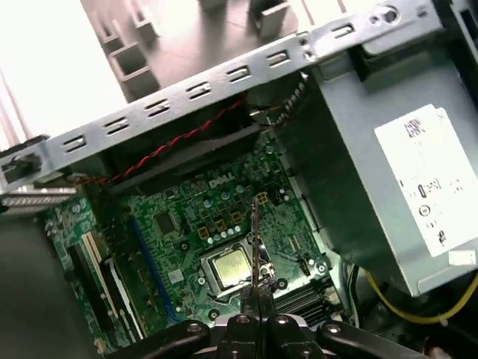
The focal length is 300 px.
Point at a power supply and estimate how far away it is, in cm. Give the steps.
Location: (395, 164)
Edges: (351, 57), (444, 283)
Span in pixels = sqrt((444 - 351)^2 + (283 - 57)^2) = 244 px
Real span: about 13.6 cm
Depth = focal length * real span / span in pixels = 300 * 13.6 / 244 = 16.7 cm
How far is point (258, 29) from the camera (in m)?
0.310
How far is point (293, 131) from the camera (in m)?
0.249
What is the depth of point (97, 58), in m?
0.317
